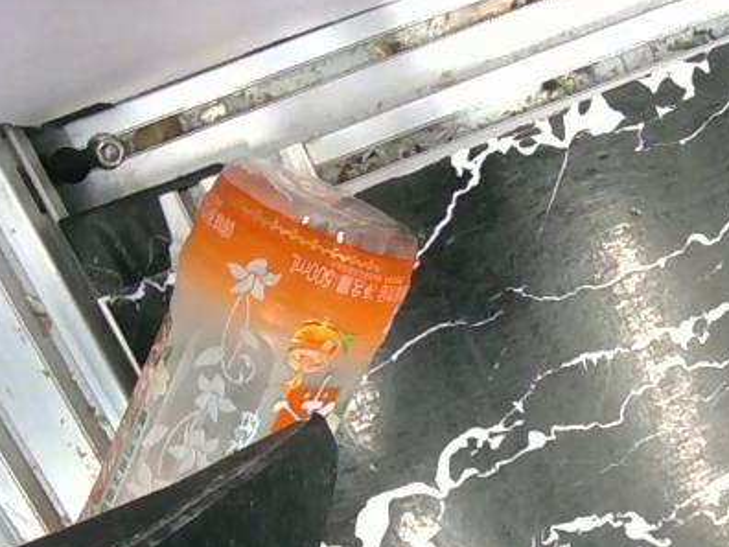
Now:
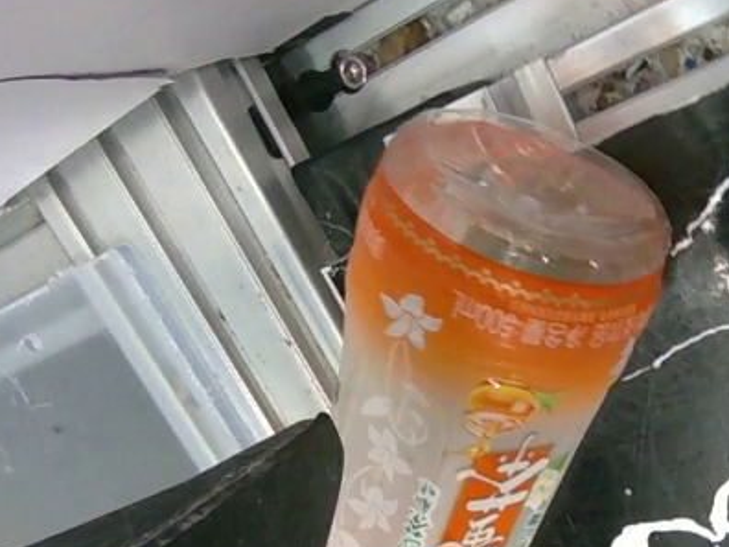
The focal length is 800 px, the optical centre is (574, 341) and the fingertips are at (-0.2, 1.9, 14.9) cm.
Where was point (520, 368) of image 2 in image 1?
[332, 313]
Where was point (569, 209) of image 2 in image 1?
[357, 216]
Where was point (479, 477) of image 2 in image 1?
[289, 410]
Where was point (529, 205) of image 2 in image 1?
[334, 209]
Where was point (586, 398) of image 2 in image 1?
[368, 348]
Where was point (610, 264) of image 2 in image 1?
[391, 246]
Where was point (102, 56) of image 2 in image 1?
out of view
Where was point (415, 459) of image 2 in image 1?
[240, 396]
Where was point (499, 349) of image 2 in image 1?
[320, 296]
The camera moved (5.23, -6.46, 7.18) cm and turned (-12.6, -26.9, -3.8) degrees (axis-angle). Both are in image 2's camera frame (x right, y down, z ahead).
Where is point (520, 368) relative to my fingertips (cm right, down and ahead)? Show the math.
Same point in image 1: (332, 313)
Lens distortion: small
Corrected for the turn = (332, 313) rotated by (12.6, 26.9, 3.8) degrees = (724, 129)
Parallax in y = 129 - 368 = -239 px
Pixels from centre = 129 - 341 = -212 px
Depth = (focal length · move down - pixels from centre · move ahead) / parallax = (800 · (-6.46) - (-212) · 7.18) / (-239) = (-5168 - (-1522.16)) / (-239) = -3645.84 / (-239) = 15.3 cm
Right of the camera = (x - centre x) · depth / focal length = (520 - 574) · 15.3 / 800 = -1.0 cm
Down from the camera = (y - centre y) · depth / focal length = (368 - 341) · 15.3 / 800 = 0.5 cm
From the fingertips = (right, down, depth) - fingertips = (-1.0, 0.5, 15.3) - (-0.2, 1.9, 14.9) = (-0.8, -1.4, 0.4) cm
Would the fingertips close on that exact spot? maybe
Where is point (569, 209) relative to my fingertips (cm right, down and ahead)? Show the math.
Same point in image 1: (357, 216)
Lens distortion: small
Corrected for the turn = (357, 216) rotated by (12.6, 26.9, 3.8) degrees = (755, 24)
Parallax in x = 755 - 569 = 186 px
Pixels from centre = 755 - 574 = 181 px
Depth = (focal length · move right - pixels from centre · move ahead) / parallax = (800 · 5.23 - 181 · 7.18) / 186 = (4184 - 1299.58) / 186 = 2884.42 / 186 = 15.5 cm
Right of the camera = (x - centre x) · depth / focal length = (569 - 574) · 15.5 / 800 = -0.1 cm
Down from the camera = (y - centre y) · depth / focal length = (209 - 341) · 15.5 / 800 = -2.6 cm
From the fingertips = (right, down, depth) - fingertips = (-0.1, -2.6, 15.5) - (-0.2, 1.9, 14.9) = (0.1, -4.5, 0.6) cm
Would the fingertips close on that exact spot? no
